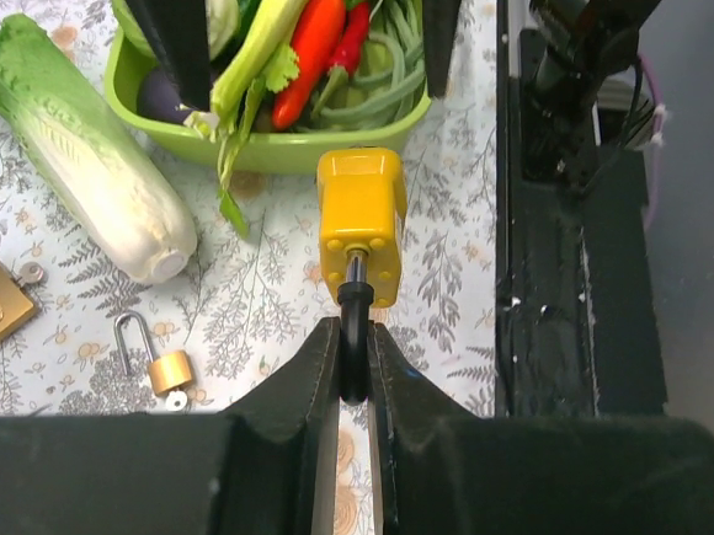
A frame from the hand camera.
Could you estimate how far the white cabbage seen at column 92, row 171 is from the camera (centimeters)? 36.6 centimeters
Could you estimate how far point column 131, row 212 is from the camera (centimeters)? 35.5 centimeters
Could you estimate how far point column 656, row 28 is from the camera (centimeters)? 53.8 centimeters
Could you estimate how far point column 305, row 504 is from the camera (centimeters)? 6.3 centimeters
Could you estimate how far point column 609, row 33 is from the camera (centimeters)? 36.5 centimeters
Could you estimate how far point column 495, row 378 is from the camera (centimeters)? 37.7 centimeters
